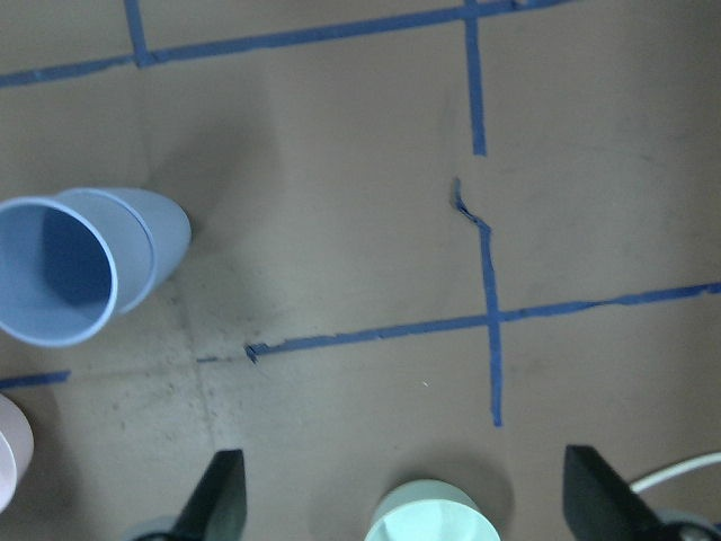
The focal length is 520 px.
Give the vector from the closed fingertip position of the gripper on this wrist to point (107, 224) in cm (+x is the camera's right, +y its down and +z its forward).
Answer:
(-15.9, -8.4, 13.7)

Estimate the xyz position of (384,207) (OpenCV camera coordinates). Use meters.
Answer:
(0.014, -0.049, 0.432)

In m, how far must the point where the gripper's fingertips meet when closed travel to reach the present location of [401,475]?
0.363

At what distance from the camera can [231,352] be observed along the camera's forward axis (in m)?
0.461

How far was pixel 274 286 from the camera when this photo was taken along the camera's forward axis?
17.59 inches

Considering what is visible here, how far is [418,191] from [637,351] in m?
0.250

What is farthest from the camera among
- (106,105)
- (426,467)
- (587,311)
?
(426,467)

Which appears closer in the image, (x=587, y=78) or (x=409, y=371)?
(x=587, y=78)

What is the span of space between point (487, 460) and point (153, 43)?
46.1 centimetres

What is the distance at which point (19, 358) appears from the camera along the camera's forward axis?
458mm

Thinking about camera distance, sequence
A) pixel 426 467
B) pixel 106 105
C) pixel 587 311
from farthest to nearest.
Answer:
1. pixel 426 467
2. pixel 587 311
3. pixel 106 105

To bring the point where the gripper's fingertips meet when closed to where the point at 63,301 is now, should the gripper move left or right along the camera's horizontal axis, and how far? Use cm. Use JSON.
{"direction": "left", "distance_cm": 20.6}

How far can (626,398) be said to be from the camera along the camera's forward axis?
1.588 ft

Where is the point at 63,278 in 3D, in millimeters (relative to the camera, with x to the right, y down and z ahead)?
(-201, 8, 344)

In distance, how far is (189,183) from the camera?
0.421 metres

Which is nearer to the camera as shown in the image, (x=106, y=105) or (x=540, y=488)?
(x=106, y=105)

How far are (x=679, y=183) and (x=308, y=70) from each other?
1.046 feet

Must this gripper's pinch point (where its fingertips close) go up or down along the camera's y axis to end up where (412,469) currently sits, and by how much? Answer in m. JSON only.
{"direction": "down", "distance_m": 0.132}

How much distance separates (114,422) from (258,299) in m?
0.182

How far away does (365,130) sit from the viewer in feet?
1.361

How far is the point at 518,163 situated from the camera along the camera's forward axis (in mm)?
425

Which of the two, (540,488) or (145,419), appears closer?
(145,419)

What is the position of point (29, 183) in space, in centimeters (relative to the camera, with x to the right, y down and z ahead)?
(-27.2, -6.7, 41.7)

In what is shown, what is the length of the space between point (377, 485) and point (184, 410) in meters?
0.194

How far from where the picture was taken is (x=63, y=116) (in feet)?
1.327

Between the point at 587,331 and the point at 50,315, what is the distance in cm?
42.0

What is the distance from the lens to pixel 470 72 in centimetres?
40.5
